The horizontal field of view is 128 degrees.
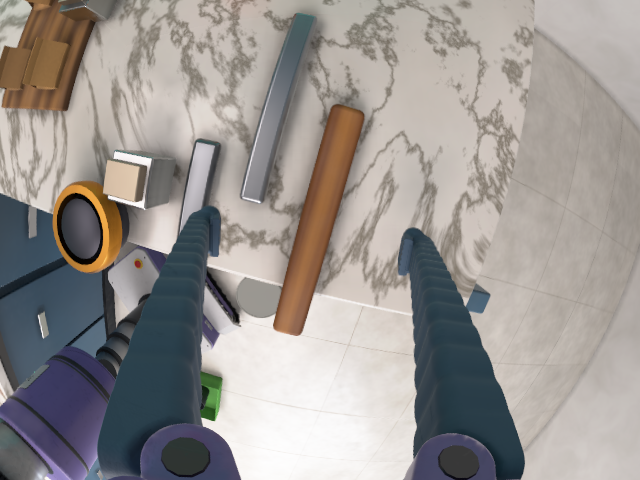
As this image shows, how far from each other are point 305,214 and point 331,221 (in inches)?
1.19

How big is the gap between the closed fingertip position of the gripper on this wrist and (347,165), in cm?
8.9

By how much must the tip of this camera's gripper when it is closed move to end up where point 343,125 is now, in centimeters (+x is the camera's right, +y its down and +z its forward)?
(3.5, -12.2, -0.8)

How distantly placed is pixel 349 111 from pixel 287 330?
0.899 ft

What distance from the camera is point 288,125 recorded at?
31.6cm

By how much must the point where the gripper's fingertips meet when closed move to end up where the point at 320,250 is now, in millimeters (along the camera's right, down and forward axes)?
(10, 15, 26)

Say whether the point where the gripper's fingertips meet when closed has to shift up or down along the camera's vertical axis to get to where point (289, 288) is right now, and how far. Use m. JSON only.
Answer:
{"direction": "down", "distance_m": 0.061}

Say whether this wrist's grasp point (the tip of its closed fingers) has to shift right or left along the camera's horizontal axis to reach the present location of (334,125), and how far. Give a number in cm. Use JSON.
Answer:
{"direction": "right", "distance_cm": 2.5}

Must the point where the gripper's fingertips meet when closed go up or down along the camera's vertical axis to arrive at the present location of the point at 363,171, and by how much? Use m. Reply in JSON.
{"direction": "up", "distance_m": 0.079}

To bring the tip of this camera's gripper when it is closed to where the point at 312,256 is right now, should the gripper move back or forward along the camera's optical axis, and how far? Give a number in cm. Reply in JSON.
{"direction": "forward", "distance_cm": 2.7}

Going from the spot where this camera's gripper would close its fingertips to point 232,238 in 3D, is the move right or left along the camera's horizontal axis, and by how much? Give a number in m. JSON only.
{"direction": "left", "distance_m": 0.100}

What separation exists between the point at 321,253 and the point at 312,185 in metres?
0.078

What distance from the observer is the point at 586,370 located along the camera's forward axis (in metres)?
1.661

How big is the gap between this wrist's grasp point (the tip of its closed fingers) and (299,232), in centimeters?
2.6

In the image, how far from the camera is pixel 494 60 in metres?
0.295

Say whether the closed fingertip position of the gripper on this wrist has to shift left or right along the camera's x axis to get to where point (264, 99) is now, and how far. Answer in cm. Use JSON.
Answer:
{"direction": "left", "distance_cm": 5.6}

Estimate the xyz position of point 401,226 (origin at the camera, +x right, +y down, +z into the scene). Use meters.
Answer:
(0.102, -0.017, 0.349)

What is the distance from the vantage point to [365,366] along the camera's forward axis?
149.7cm

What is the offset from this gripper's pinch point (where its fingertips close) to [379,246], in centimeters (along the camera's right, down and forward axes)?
(8.4, 1.1, 5.2)

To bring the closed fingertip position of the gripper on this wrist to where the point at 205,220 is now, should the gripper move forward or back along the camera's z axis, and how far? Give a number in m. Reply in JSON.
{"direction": "back", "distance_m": 0.047}
